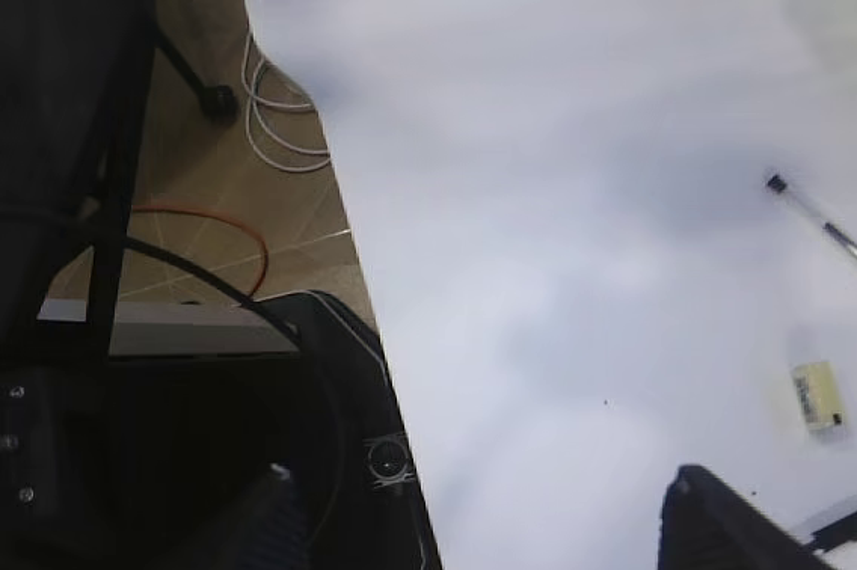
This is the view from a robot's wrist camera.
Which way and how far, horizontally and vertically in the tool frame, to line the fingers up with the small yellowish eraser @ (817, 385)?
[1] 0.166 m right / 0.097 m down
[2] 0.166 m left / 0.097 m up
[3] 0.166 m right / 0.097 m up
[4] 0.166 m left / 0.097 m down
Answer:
1
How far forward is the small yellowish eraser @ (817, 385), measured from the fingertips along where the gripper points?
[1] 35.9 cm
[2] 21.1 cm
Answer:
2
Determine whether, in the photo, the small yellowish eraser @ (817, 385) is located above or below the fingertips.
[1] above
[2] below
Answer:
1
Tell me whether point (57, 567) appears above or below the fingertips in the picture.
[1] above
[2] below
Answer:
2
